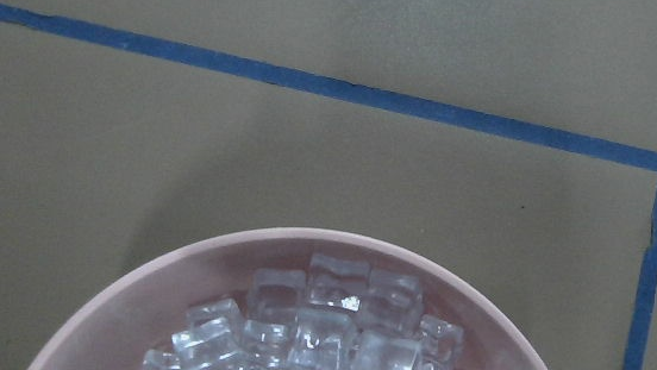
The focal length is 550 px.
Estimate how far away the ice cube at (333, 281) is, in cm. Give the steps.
True size ≈ 2.4 cm
Edges: (308, 277), (367, 287)
Apparent size = √((367 - 308)² + (287 - 277)²) = 60 px
Distance = focal length × true size / apparent size = 550 × 2.4 / 60 = 22.0 cm
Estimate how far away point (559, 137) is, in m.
0.289
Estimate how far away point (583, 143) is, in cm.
28.9
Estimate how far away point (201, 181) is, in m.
0.282
